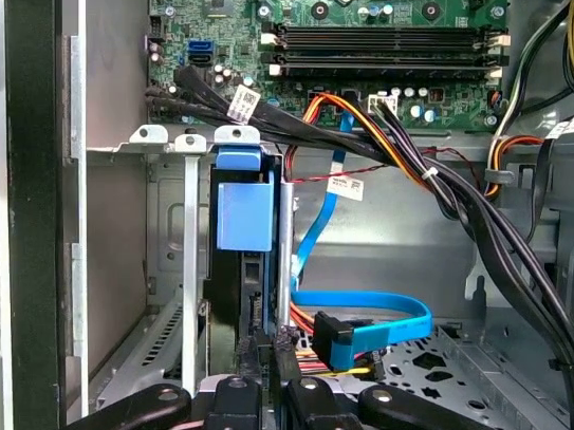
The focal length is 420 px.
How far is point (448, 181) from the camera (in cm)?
23.7
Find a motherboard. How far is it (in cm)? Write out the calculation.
Location: (363, 16)
Endpoints: (151, 27), (505, 31)
Apparent size = sqrt((505 - 151)^2 + (31 - 27)^2) = 354 px
Physical size: about 23.5 cm
Depth = focal length * physical size / apparent size = 420 * 23.5 / 354 = 27.9 cm
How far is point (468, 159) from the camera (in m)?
0.294
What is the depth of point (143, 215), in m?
0.308
